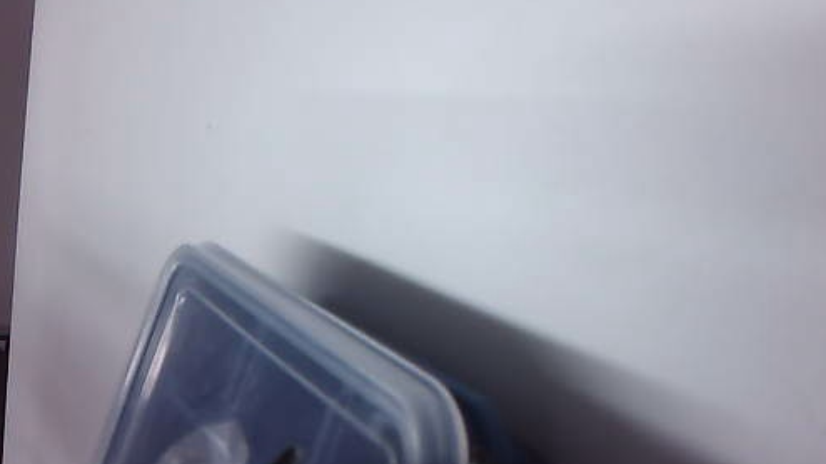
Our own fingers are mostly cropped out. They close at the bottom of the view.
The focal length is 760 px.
how far till the fingertips are even with the translucent lid
Measure in millimetres. Leave out the unit.

45

Is the translucent lid on the left or right of the gripper as seen in the photo?

left

